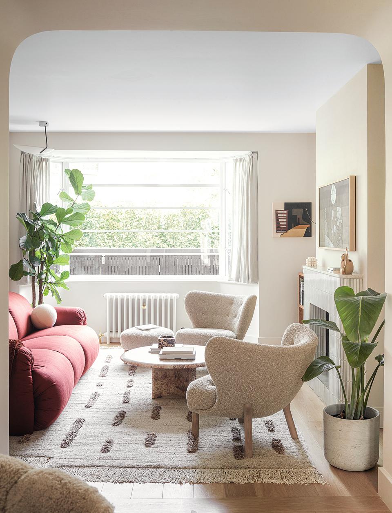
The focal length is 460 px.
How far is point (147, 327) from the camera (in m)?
5.230
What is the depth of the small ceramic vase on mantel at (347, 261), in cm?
345.7
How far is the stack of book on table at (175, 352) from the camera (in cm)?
382.0
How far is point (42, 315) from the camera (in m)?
4.836
